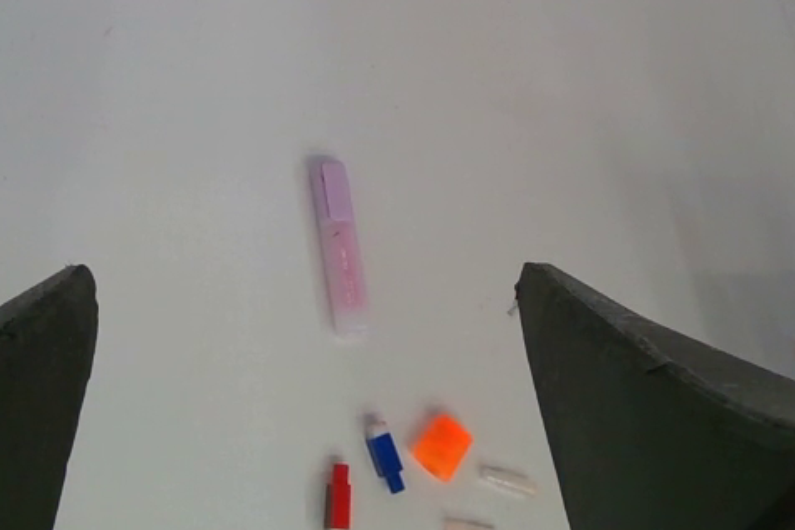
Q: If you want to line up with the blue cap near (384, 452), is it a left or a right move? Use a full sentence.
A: For alignment with the blue cap near (384, 452), the direction of travel is right.
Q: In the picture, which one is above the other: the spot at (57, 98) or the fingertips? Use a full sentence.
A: The spot at (57, 98) appears above the fingertips in the picture.
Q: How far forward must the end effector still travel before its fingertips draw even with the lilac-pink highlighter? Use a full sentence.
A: The fingertips would draw even with the lilac-pink highlighter after a forward move of 186 mm.
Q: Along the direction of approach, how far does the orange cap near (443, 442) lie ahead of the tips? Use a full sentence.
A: Counting only the direction the gripper points, the orange cap near (443, 442) is ahead of the jaw tips by 78 mm.
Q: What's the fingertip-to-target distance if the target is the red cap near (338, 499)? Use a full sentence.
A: Measured at the fingertips, my distance to the red cap near (338, 499) is 294 mm.
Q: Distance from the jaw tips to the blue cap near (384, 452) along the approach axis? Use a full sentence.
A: Along the tool axis, the blue cap near (384, 452) sits beyond the tool tip by 68 mm.
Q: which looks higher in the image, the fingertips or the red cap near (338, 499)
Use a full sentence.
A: In the image, the fingertips appear higher than the red cap near (338, 499).
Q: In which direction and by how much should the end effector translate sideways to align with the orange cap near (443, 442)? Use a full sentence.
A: The sideways correction needed to align the end effector with the orange cap near (443, 442) is 78 mm to the right.
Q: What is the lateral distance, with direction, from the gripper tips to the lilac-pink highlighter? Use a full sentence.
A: Taken left-right from the claw, the lilac-pink highlighter is located 15 mm to the right.
